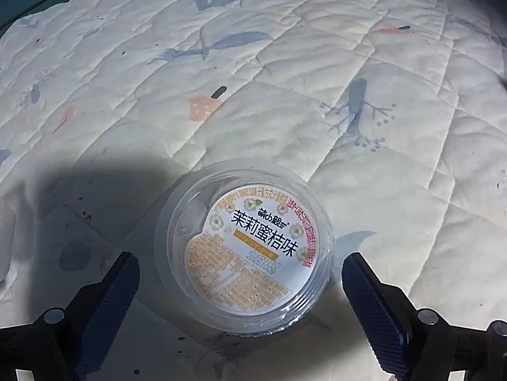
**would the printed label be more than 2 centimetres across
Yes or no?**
Yes

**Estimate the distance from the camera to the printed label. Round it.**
About 10 centimetres

